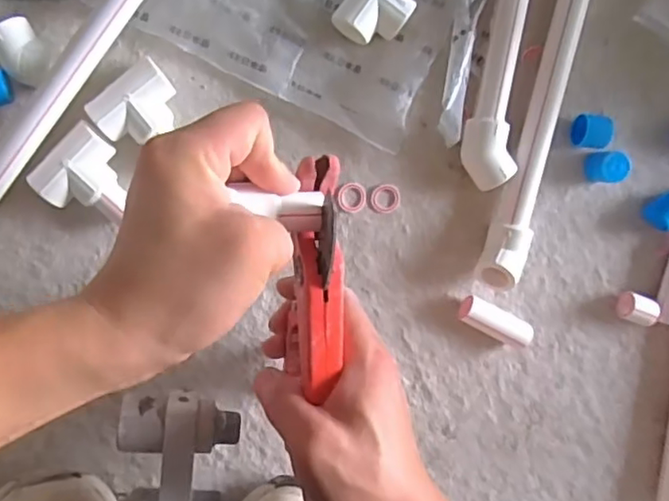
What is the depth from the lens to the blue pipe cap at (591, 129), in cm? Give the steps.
Opposite edges: (569, 131), (614, 131)
Real size across the view ≈ 3.2 cm
Size in the image = 614 − 569 = 45 px
Focal length ≈ 610 px
Distance from the camera = focal length × real size ÷ size in the image = 610 × 3.2 ÷ 45 = 43.4 cm
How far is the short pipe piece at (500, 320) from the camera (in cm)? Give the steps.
Opposite edges: (460, 305), (531, 341)
Real size across the view ≈ 5.9 cm
Size in the image = √((531 − 460)² + (341 − 305)²) = 80 px
Distance from the camera = focal length × real size ÷ size in the image = 610 × 5.9 ÷ 80 = 45.0 cm
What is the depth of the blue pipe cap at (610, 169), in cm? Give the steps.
Opposite edges: (583, 166), (631, 166)
Real size across the view ≈ 3.5 cm
Size in the image = 631 − 583 = 48 px
Distance from the camera = focal length × real size ÷ size in the image = 610 × 3.5 ÷ 48 = 44.5 cm
